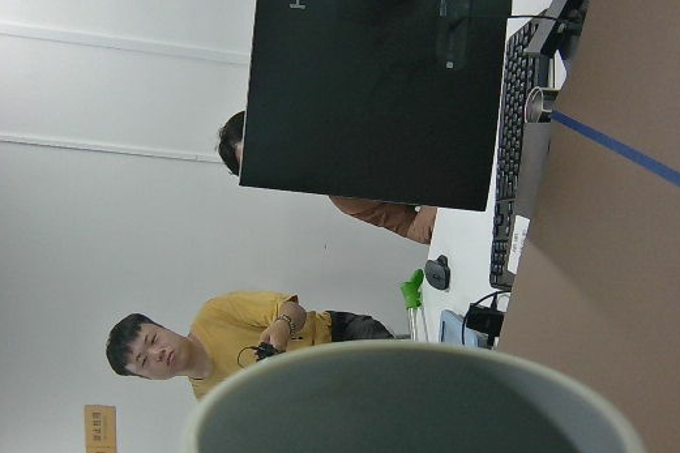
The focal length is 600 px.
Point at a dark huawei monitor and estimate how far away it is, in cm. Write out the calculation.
Position in the image: (375, 71)
Opposite edges: (253, 43), (501, 68)
Apparent size = √((501 − 253)² + (68 − 43)²) = 249 px
Real size ≈ 31.4 cm
Depth = focal length × real size / apparent size = 600 × 31.4 / 249 = 75.7 cm
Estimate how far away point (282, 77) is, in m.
0.722
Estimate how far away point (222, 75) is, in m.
2.490
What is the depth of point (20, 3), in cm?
231.1
